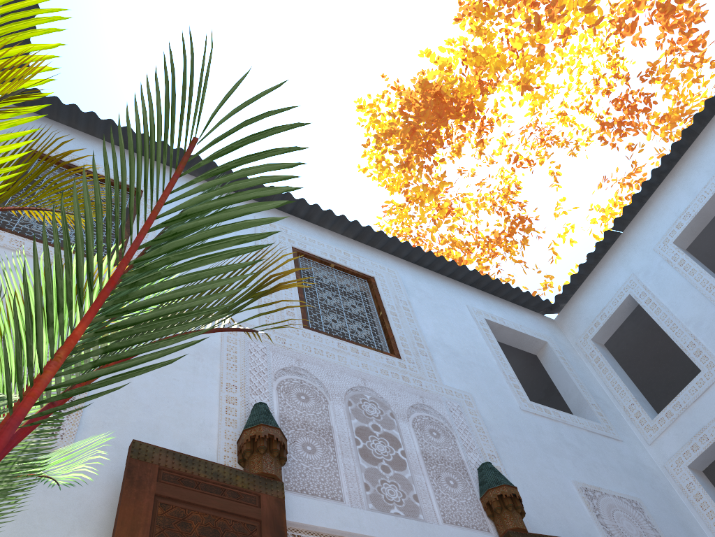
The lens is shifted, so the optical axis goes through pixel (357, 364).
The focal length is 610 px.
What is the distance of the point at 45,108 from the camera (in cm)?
389

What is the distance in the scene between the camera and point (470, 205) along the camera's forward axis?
29.6 ft

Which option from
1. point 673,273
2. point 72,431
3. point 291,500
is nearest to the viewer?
point 72,431

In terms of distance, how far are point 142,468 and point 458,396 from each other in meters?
2.08

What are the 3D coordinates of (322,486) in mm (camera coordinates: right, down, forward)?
(-145, 495, 2506)

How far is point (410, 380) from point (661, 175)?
3.07 meters

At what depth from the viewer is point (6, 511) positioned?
181 centimetres

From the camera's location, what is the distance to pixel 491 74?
8.09 meters

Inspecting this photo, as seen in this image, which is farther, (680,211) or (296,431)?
(680,211)

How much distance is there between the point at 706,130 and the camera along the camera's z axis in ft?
15.2

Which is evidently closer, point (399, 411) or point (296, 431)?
point (296, 431)

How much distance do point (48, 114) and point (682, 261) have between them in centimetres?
449

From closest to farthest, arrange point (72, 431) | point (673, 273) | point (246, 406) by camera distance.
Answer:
point (72, 431) → point (246, 406) → point (673, 273)

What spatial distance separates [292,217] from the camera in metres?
4.54

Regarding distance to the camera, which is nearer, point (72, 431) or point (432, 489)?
point (72, 431)

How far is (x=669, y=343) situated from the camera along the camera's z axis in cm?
600

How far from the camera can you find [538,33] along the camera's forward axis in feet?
27.2

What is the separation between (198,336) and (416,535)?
136 centimetres

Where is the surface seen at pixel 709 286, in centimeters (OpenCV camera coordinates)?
(243, -54, 422)

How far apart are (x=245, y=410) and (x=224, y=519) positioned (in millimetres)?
681

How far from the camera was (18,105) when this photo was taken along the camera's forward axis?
3.83 m

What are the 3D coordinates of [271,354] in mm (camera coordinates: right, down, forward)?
(-427, -52, 3056)

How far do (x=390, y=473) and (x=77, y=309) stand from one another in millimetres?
1786
